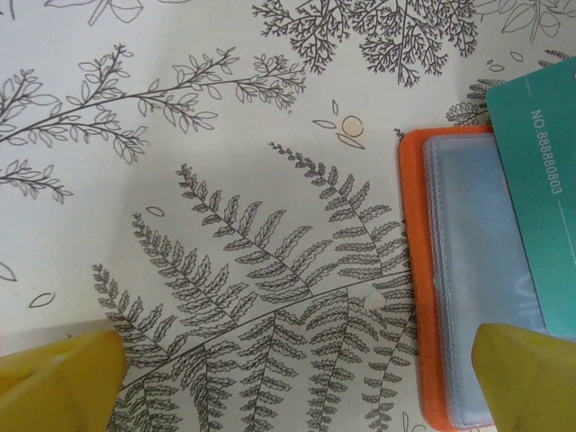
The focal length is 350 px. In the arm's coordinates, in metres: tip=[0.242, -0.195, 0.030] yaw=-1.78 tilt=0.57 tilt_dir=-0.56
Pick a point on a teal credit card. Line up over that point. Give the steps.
Teal credit card: pixel (543, 189)
Going straight down, the gripper lands at: (286, 330)
Offset right in the picture ≈ 0.078 m
Offset up in the picture ≈ 0.042 m
Picture right, in the arm's axes = (cos(yaw), sin(yaw)) = (cos(-1.78), sin(-1.78)) = (-0.208, -0.978)
Picture up, in the arm's axes = (-sin(yaw), cos(yaw)) = (0.978, -0.208)
Move = offset right × picture right + offset up × picture up = 0.078 × (-0.208, -0.978) + 0.042 × (0.978, -0.208) = (0.025, -0.085) m
Goal = tip + move = (0.242, -0.195) + (0.025, -0.085) = (0.267, -0.280) m
Length of the move = √(0.025² + (-0.085)²) = 0.089 m
Lined up to begin with (within 0.02 m)? 0.089 ≥ 0.02, so no
